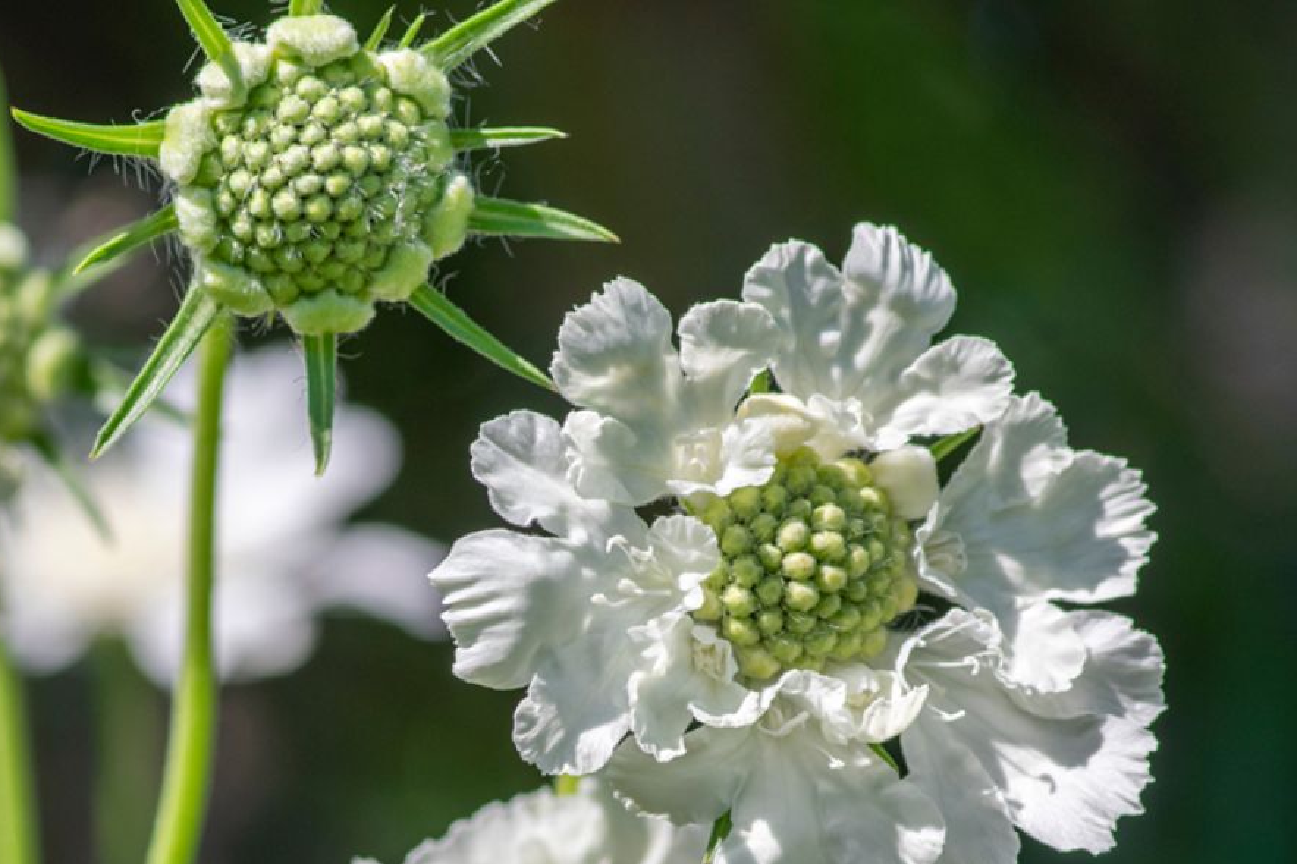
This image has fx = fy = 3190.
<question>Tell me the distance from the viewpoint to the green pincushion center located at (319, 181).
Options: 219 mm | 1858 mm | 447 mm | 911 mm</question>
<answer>219 mm</answer>
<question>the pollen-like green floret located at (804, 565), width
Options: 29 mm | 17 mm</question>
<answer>17 mm</answer>
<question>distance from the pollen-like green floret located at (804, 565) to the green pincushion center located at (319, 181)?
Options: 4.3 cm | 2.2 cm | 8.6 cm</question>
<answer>4.3 cm</answer>
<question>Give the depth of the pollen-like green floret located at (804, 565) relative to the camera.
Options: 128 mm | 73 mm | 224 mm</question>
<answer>224 mm</answer>
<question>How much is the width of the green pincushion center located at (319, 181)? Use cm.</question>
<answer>1.7 cm</answer>
